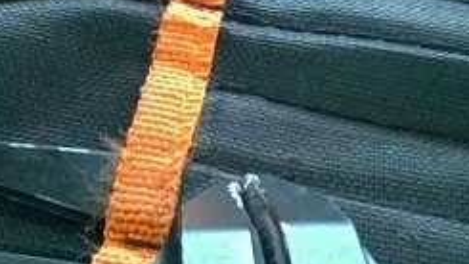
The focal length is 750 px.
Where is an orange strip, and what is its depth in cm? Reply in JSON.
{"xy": [148, 176], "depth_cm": 11.4}
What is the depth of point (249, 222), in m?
0.084
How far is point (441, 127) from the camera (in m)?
0.124
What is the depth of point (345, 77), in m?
0.127
